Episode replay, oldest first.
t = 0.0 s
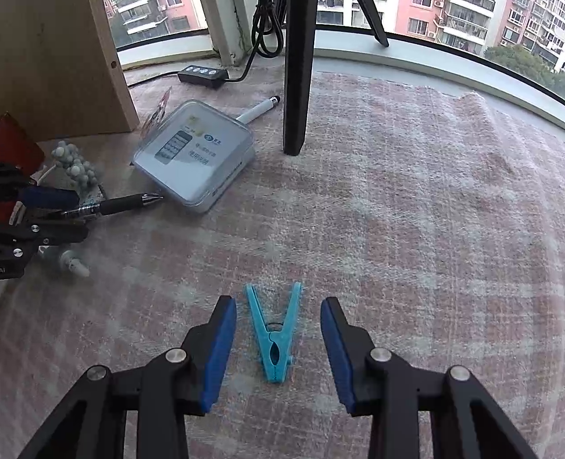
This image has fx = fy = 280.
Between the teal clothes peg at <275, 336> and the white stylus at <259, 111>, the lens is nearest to the teal clothes peg.
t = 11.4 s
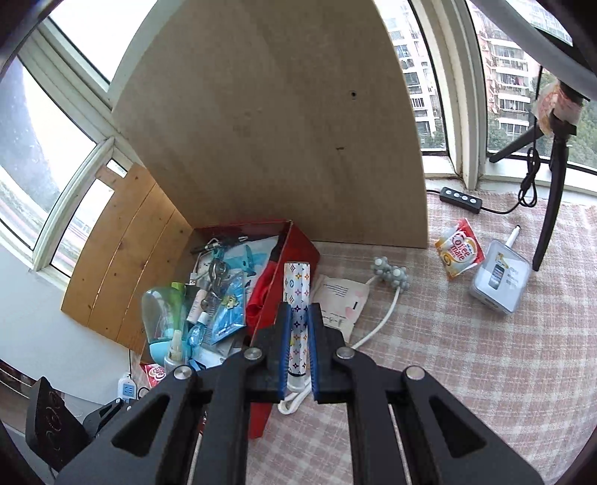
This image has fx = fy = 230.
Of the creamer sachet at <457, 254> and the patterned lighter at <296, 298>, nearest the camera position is the patterned lighter.
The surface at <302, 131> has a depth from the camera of twenty-three centimetres.
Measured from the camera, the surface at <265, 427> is twenty-five centimetres away.
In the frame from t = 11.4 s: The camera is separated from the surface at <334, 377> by seven centimetres.
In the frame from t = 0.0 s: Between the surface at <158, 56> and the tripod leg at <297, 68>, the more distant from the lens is the surface at <158, 56>.
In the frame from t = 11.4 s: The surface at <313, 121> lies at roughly twenty-one centimetres from the camera.
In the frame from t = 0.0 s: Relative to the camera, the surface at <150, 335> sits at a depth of fifteen centimetres.
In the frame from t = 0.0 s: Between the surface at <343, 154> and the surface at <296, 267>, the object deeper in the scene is the surface at <343, 154>.
